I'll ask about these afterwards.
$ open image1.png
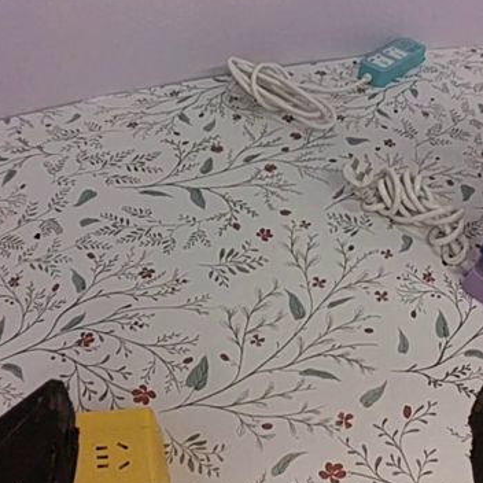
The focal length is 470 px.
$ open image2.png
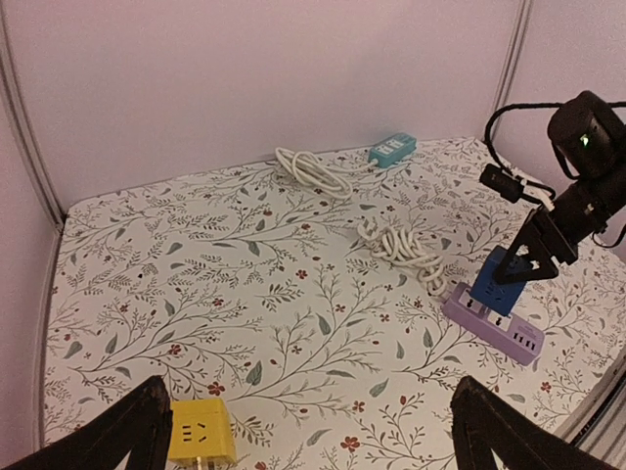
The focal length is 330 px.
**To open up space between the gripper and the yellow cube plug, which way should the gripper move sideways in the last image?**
Right

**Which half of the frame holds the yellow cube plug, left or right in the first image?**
Left

